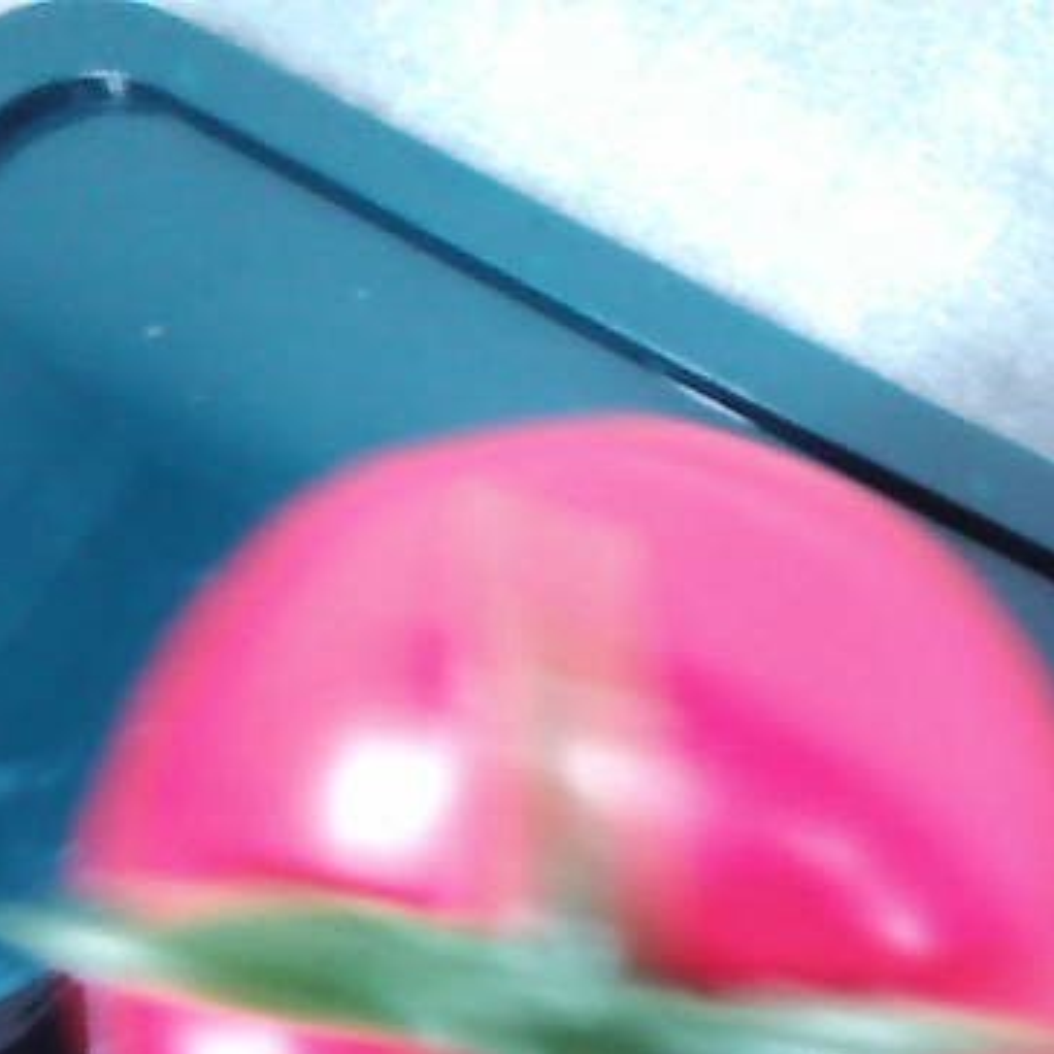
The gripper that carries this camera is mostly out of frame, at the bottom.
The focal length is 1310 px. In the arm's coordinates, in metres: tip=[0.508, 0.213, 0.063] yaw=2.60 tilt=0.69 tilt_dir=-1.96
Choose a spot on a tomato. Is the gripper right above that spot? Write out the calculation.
Tomato: at (851, 802)
Spot straight below the gripper: (578, 1009)
Offset right in the image ≈ 0.022 m
Offset up in the image ≈ 0.008 m
Image right, in the arm's axes = (cos(yaw), sin(yaw)) = (cos(2.60), sin(2.60)) = (-0.857, 0.516)
Image up, in the arm's axes = (-sin(yaw), cos(yaw)) = (-0.516, -0.857)
Move = offset right × image right + offset up × image up = 0.022 × (-0.857, 0.516) + 0.008 × (-0.516, -0.857) = (-0.023, 0.004) m
New position = tip + move = (0.508, 0.213) + (-0.023, 0.004) = (0.485, 0.217) m
Distance to move = √((-0.023)² + 0.004²) = 0.023 m
Lined up (within 0.02 m)? 0.023 ≥ 0.02, so no
